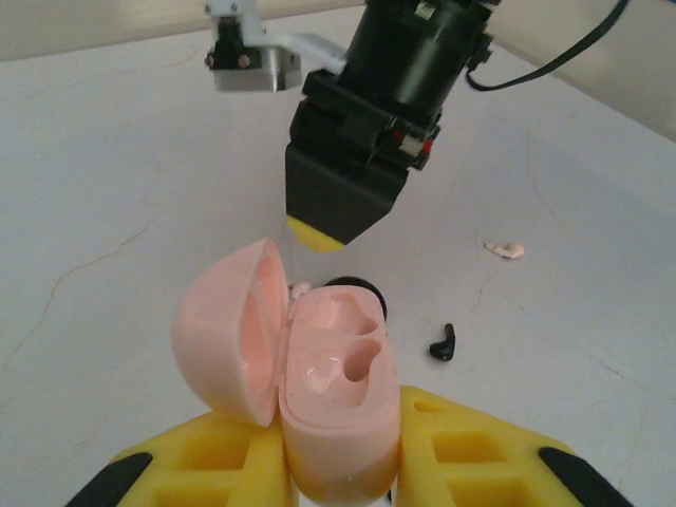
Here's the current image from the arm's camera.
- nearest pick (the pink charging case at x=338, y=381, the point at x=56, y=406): The pink charging case at x=338, y=381.
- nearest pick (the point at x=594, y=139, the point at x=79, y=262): The point at x=79, y=262.
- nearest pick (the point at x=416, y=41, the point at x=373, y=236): The point at x=416, y=41.
